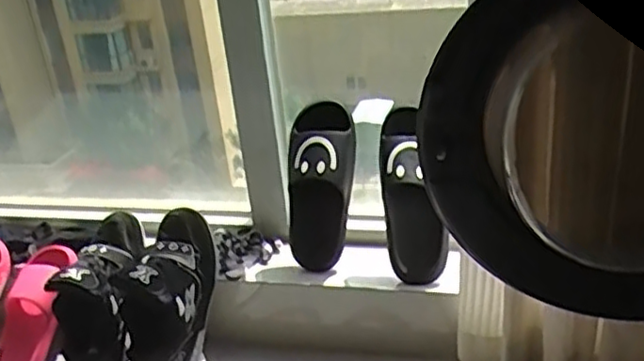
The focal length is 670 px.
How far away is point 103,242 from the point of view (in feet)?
3.357

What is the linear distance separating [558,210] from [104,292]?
62.9 cm

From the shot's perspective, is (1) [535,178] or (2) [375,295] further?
(2) [375,295]

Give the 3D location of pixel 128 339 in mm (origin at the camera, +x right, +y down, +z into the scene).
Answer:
(-284, 234, 984)

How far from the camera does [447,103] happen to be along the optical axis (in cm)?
81.4

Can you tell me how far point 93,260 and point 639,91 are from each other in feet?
2.535

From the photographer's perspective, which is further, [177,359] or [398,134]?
[398,134]

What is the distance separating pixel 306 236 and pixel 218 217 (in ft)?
0.606

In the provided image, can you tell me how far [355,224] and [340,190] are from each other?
85 millimetres

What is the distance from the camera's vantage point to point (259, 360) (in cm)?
107.4

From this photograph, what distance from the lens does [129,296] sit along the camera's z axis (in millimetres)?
934

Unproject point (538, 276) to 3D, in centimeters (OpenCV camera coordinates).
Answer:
(28.0, 12.5, 87.0)

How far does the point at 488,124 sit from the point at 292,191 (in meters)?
0.375

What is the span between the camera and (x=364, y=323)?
1.113 m

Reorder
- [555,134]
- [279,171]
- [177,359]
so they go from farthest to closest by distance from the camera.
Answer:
1. [279,171]
2. [177,359]
3. [555,134]

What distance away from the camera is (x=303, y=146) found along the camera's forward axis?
106.0 centimetres

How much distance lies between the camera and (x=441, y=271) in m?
1.023

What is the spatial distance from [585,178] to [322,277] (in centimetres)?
42.0

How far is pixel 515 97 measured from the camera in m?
0.746

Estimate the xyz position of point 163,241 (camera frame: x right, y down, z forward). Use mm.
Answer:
(-244, 93, 1031)

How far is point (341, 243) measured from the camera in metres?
1.056

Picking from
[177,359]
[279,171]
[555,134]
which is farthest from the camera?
[279,171]

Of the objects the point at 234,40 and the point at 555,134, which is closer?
the point at 555,134
